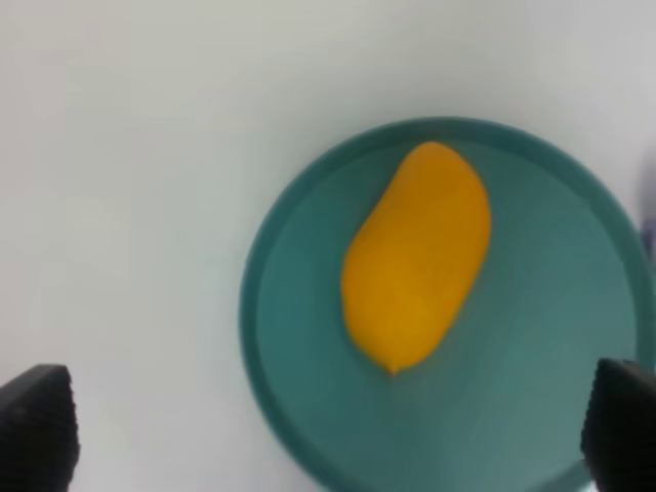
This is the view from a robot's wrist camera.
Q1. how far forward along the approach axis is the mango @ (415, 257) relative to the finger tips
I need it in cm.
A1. About 16.7 cm along the axis.

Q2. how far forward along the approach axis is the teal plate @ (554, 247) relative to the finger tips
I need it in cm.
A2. About 22.1 cm along the axis.

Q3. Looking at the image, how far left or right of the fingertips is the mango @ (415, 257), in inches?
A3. 1.7 in right, more or less.

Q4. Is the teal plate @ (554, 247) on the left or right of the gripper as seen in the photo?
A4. Should be right.

